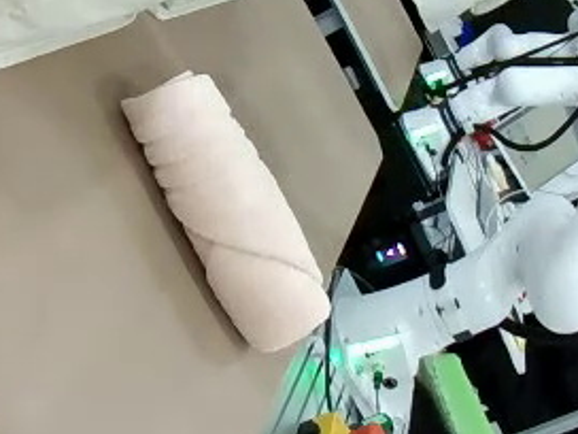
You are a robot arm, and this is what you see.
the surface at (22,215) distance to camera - 42 centimeters
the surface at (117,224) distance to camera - 50 centimeters
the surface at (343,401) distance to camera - 106 centimeters
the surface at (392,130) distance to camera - 207 centimeters
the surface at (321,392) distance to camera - 103 centimeters
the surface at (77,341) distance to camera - 42 centimeters
